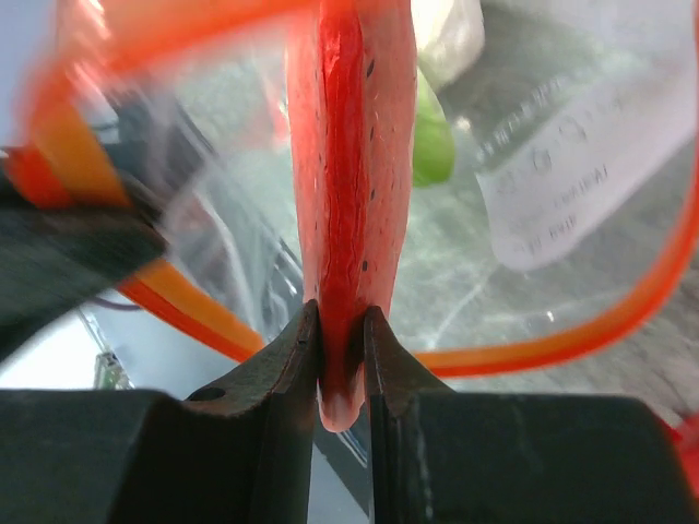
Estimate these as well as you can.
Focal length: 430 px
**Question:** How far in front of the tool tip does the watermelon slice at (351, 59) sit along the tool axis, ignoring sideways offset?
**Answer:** 0.015 m

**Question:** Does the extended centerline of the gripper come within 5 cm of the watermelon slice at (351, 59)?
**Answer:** No

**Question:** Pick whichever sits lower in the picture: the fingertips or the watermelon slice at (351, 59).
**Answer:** The fingertips

